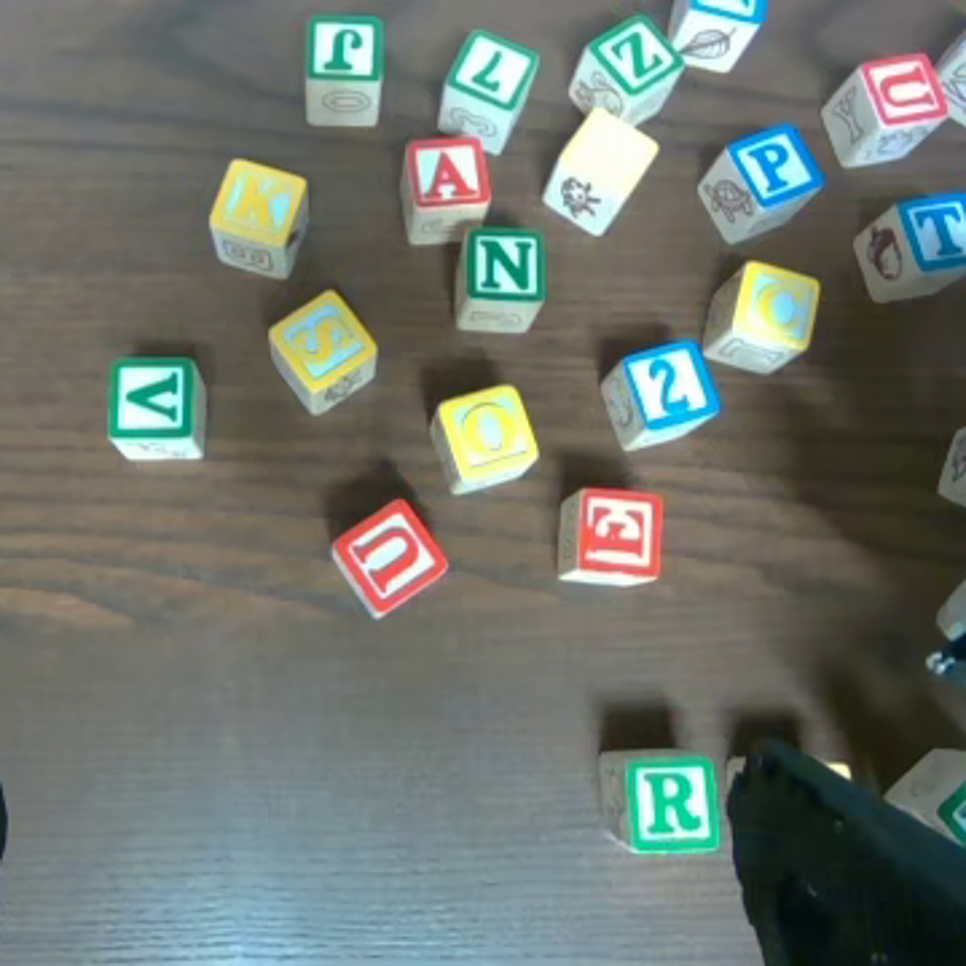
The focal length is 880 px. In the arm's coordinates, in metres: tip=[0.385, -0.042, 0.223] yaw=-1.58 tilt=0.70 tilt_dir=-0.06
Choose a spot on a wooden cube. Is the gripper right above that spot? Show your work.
Wooden cube: pixel (320, 339)
Spot straight below the gripper: (326, 727)
Error right in the image ~ -0.005 m
Error up in the image ~ 0.137 m
Image right, in the arm's axes = (cos(yaw), sin(yaw)) = (cos(-1.58), sin(-1.58)) = (-0.009, -1.000)
Image up, in the arm's axes = (-sin(yaw), cos(yaw)) = (1.000, -0.009)
Move = error right * image right + error up * image up = -0.005 * (-0.009, -1.000) + 0.137 * (1.000, -0.009) = (0.137, 0.004) m
New position = tip + move = (0.385, -0.042) + (0.137, 0.004) = (0.522, -0.038) m
Length of the move = sqrt(0.137**2 + 0.004**2) = 0.137 m
Lined up (within 0.02 m)? 0.137 >= 0.02, so no
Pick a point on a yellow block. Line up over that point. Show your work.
Yellow block: pixel (261, 197)
Spot straight below the gripper: (326, 727)
Error right in the image ~ -0.029 m
Error up in the image ~ 0.193 m
Image right, in the arm's axes = (cos(yaw), sin(yaw)) = (cos(-1.58), sin(-1.58)) = (-0.009, -1.000)
Image up, in the arm's axes = (-sin(yaw), cos(yaw)) = (1.000, -0.009)
Move = error right * image right + error up * image up = -0.029 * (-0.009, -1.000) + 0.193 * (1.000, -0.009) = (0.193, 0.027) m
New position = tip + move = (0.385, -0.042) + (0.193, 0.027) = (0.578, -0.015) m
Length of the move = sqrt(0.193**2 + 0.027**2) = 0.195 m
Already lined up (within 0.02 m)? 0.195 >= 0.02, so no
